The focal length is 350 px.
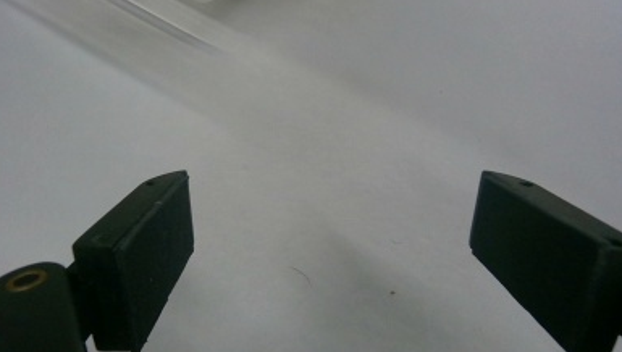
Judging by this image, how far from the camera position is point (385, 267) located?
141mm

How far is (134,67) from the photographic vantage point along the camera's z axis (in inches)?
6.92

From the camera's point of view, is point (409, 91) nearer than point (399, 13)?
Yes

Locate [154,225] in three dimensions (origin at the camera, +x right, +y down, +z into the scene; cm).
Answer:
(-3.4, 1.1, 7.5)

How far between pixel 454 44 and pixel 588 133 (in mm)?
81

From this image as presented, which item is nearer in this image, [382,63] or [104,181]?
[104,181]

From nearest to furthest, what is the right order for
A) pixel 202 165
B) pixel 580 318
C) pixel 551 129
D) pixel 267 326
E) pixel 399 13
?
1. pixel 580 318
2. pixel 267 326
3. pixel 202 165
4. pixel 551 129
5. pixel 399 13

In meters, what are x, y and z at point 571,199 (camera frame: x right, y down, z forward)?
(0.117, 0.011, 0.162)

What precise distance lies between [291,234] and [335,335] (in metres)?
0.04

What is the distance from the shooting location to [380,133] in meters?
0.17

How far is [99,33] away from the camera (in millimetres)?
184

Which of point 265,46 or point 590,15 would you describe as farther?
point 590,15

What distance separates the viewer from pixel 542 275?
2.96 inches

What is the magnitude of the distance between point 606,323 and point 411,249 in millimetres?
80

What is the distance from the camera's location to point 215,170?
0.15m

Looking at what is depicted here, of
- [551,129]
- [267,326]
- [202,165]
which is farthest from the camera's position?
[551,129]

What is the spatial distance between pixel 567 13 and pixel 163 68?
0.797 feet

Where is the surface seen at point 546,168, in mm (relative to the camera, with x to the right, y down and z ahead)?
(111, -3, 168)

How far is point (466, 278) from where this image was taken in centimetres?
14.1

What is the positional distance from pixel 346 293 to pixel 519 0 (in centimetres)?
21.4

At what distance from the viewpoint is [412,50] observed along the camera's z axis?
0.20 metres

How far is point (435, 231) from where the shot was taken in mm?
149

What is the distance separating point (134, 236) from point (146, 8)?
178 millimetres
